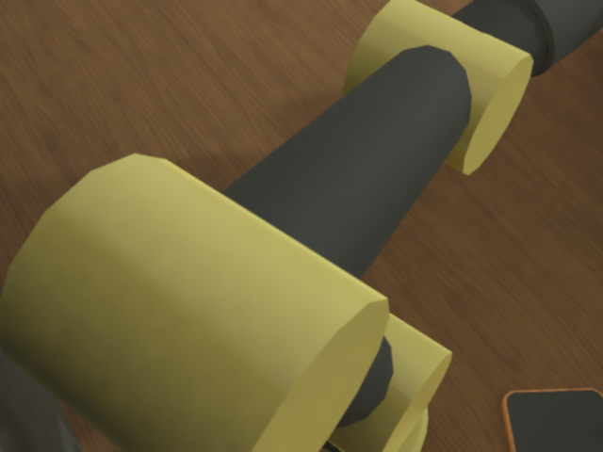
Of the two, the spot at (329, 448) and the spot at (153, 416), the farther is the spot at (329, 448).
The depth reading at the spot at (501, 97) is 19 inches.
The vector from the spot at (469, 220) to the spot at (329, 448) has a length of 10 inches.
